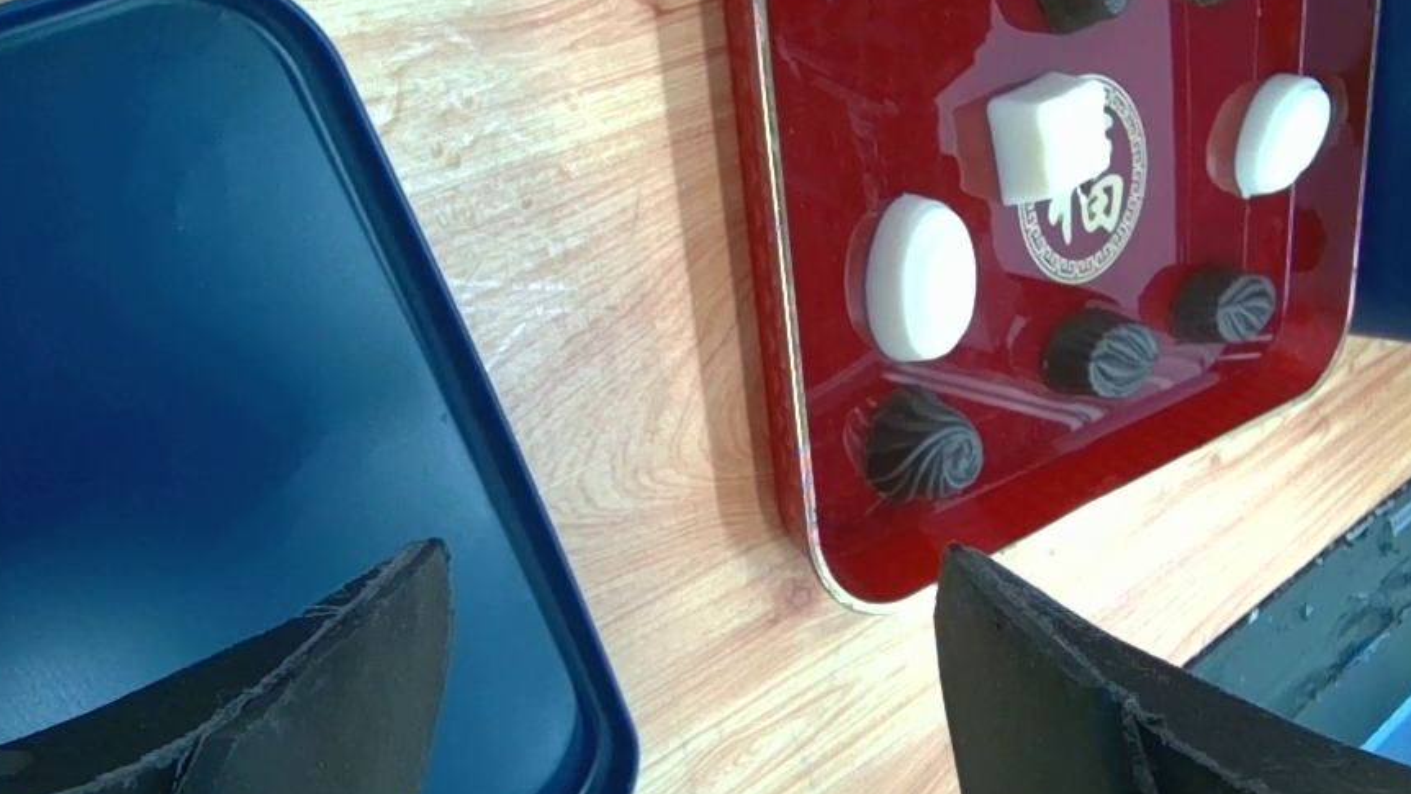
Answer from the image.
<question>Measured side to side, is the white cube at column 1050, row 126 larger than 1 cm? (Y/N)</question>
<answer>Y</answer>
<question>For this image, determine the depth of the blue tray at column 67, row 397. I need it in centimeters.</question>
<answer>16.4 cm</answer>
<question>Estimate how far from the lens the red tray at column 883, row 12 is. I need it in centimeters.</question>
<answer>23.8 cm</answer>
